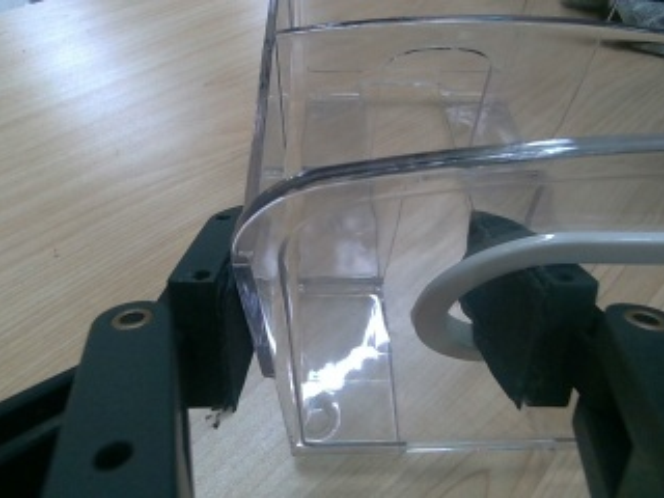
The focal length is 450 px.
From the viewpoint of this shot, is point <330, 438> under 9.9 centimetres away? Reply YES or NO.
NO
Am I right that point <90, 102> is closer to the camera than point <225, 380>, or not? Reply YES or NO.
NO
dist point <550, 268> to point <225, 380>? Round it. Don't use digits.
six centimetres
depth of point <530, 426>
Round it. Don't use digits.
eighteen centimetres
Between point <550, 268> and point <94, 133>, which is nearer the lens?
point <550, 268>
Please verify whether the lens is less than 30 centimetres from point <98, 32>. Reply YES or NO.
NO
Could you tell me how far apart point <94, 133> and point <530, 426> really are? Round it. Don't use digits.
twenty-nine centimetres
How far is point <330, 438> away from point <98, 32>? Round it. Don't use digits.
thirty-seven centimetres
